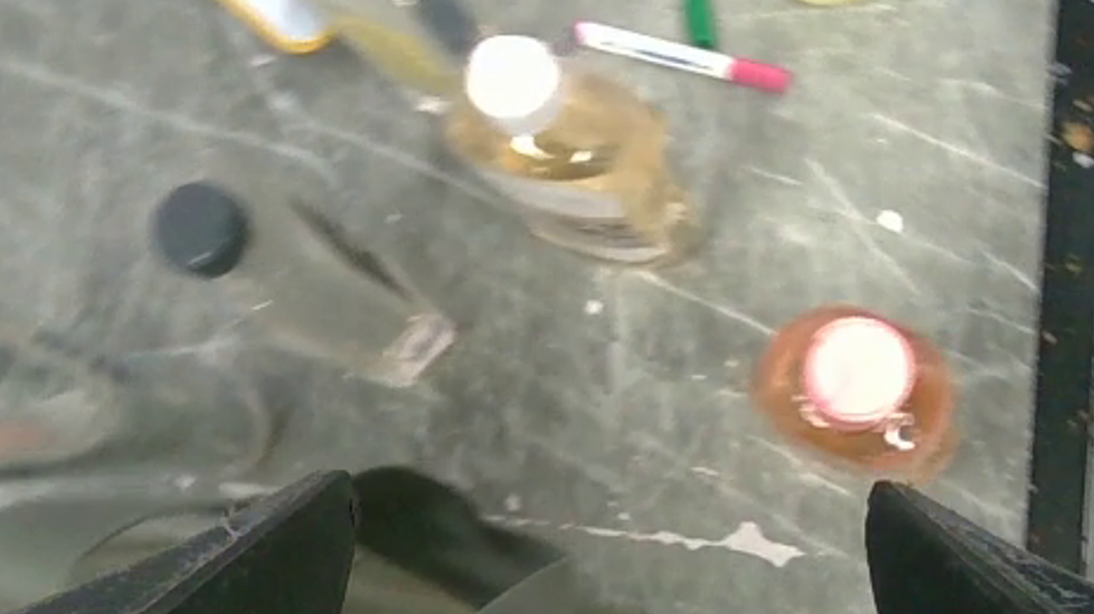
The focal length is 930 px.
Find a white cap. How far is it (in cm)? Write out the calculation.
Pixel: (511, 69)
Opposite edges: (513, 36), (513, 135)
Span in the image = 135 − 36 = 99 px
Actual span ≈ 3.4 cm
Distance = focal length × actual span ÷ span in the image = 930 × 3.4 ÷ 99 = 31.9 cm
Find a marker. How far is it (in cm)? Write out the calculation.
Pixel: (606, 38)
Opposite edges: (574, 31), (788, 82)
Span in the image = √((788 − 574)² + (82 − 31)²) = 220 px
Actual span ≈ 12.3 cm
Distance = focal length × actual span ÷ span in the image = 930 × 12.3 ÷ 220 = 52.0 cm
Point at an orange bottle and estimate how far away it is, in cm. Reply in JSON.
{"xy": [851, 386], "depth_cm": 26.6}
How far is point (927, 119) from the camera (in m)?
0.475
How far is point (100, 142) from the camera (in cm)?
58.1
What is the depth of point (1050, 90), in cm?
48.1
